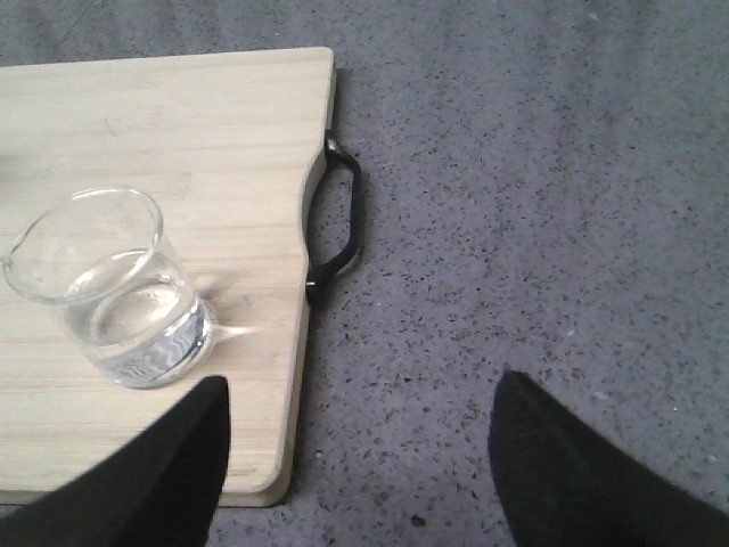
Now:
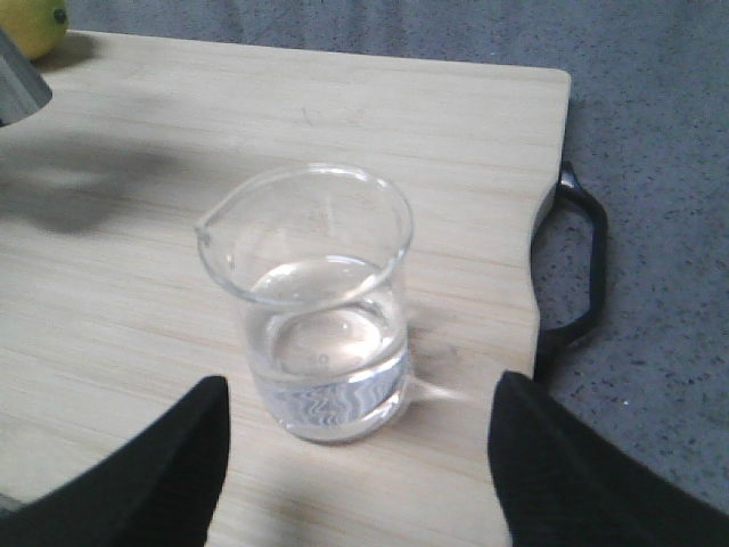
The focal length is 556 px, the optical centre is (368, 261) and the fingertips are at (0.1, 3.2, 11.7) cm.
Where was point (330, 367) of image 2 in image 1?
[144, 332]
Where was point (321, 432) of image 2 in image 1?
[148, 380]
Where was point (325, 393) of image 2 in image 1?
[142, 352]
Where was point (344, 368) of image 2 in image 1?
[154, 329]
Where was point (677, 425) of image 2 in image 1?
[411, 311]
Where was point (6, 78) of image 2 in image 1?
out of view
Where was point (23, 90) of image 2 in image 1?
out of view
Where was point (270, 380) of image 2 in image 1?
[98, 354]
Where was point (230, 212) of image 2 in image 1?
[24, 242]
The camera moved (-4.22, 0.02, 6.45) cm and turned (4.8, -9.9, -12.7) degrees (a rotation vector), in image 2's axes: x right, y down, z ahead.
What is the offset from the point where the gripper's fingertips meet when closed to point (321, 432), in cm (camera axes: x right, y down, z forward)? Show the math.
In image 1: (148, 380)
Lens distortion: small
Corrected for the turn = (148, 380) rotated by (-4.8, 9.9, 12.7) degrees = (225, 382)
Disparity in x = 225 - 321 = -96 px
Pixels from centre = 225 - 368 = -143 px
Depth = (focal length · move right - pixels from centre · move ahead) / disparity = (556 · (-4.22) - (-143) · 6.45) / (-96) = (-2346.32 - (-922.35)) / (-96) = -1423.97 / (-96) = 14.8 cm
Right of the camera = (x - centre x) · depth / focal length = (321 - 368) · 14.8 / 556 = -1.3 cm
Down from the camera = (y - centre y) · depth / focal length = (432 - 261) · 14.8 / 556 = 4.6 cm
From the fingertips = (right, down, depth) - fingertips = (-1.3, 4.6, 14.8) - (0.1, 3.2, 11.7) = (-1.4, 1.4, 3.1) cm
Would the fingertips close on that exact spot? no
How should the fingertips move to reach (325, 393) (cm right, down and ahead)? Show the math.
In image 1: (142, 352)
Lens distortion: small
Corrected for the turn = (142, 352) rotated by (-4.8, 9.9, 12.7) degrees = (226, 354)
Disparity in x = 226 - 325 = -99 px
Pixels from centre = 226 - 368 = -142 px
Depth = (focal length · move right - pixels from centre · move ahead) / disparity = (556 · (-4.22) - (-142) · 6.45) / (-99) = (-2346.32 - (-915.9)) / (-99) = -1430.42 / (-99) = 14.4 cm
Right of the camera = (x - centre x) · depth / focal length = (325 - 368) · 14.4 / 556 = -1.1 cm
Down from the camera = (y - centre y) · depth / focal length = (393 - 261) · 14.4 / 556 = 3.4 cm
From the fingertips = (right, down, depth) - fingertips = (-1.1, 3.4, 14.4) - (0.1, 3.2, 11.7) = (-1.2, 0.2, 2.7) cm
Would the fingertips close on that exact spot? no
